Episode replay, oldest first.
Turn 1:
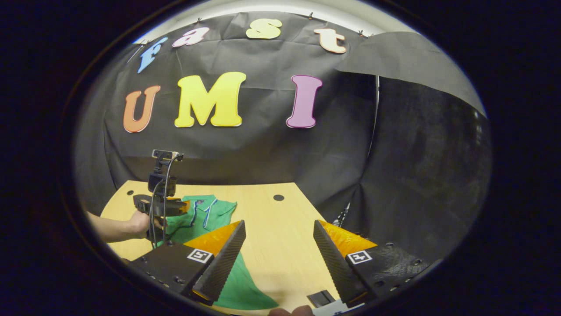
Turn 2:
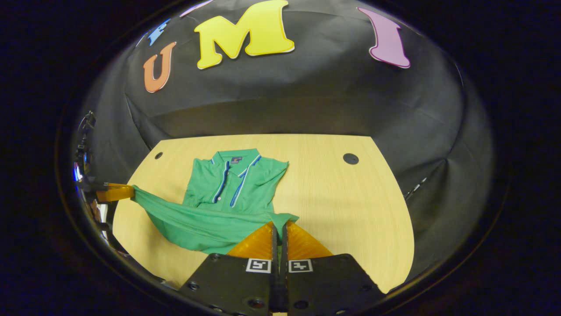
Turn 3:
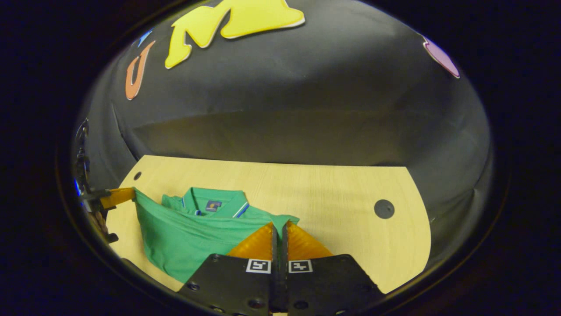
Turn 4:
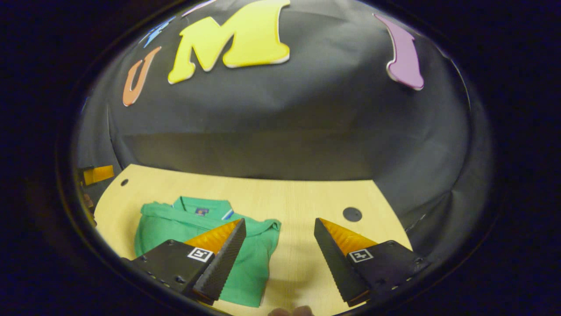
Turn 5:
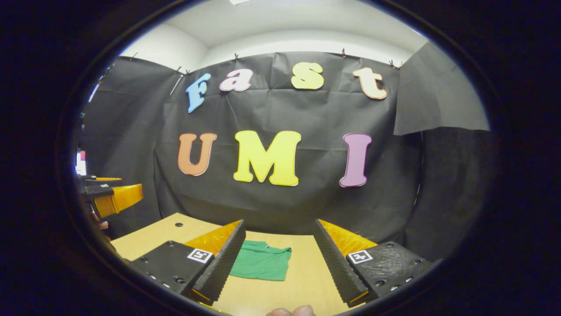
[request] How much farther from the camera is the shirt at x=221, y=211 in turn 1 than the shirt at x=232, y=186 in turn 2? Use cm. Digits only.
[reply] 13.2
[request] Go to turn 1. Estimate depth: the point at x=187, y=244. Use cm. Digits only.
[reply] 7.4
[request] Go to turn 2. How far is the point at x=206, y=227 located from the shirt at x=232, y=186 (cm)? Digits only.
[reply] 16.2
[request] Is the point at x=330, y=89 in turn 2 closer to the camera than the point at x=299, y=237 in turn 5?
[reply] yes
